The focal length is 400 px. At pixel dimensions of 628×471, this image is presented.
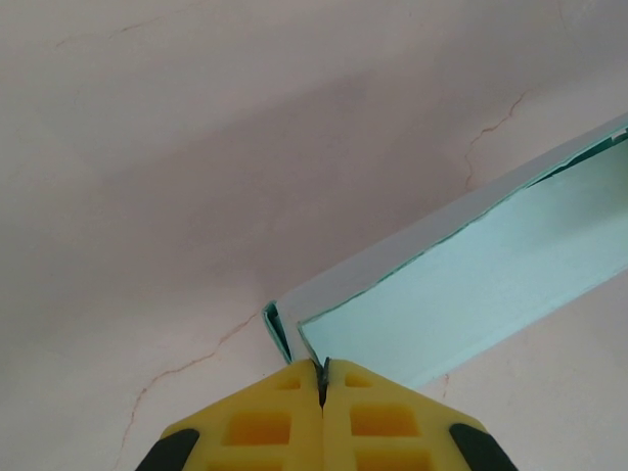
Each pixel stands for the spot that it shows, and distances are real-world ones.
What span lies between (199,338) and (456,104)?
0.22 m

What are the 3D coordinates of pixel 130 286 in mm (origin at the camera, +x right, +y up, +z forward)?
(-99, -28, 217)

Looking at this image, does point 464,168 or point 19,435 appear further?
point 464,168

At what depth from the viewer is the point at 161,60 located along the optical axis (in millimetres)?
261

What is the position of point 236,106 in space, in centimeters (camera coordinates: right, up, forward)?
(-4.9, 8.2, 25.5)

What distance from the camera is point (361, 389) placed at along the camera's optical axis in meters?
0.08

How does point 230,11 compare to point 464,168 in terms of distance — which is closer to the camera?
point 464,168

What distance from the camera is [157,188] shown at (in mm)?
235

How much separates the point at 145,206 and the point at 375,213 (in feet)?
0.44

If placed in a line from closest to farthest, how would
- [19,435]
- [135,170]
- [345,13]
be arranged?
[19,435] → [135,170] → [345,13]

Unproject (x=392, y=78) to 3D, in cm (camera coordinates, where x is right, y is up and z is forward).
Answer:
(5.3, 10.7, 27.1)

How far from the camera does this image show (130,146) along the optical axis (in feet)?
0.79

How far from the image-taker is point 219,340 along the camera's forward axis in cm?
21.2

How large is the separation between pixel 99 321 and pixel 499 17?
337mm

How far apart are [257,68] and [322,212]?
0.356ft

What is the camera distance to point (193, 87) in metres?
0.26

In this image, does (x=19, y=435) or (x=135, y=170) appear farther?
(x=135, y=170)

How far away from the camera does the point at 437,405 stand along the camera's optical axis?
0.07 meters

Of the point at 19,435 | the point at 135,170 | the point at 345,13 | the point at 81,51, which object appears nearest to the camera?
the point at 19,435

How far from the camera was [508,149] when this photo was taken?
0.26 metres

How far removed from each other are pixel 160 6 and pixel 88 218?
15.6cm

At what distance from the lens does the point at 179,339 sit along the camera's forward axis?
0.692ft

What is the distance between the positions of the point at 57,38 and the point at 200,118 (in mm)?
110
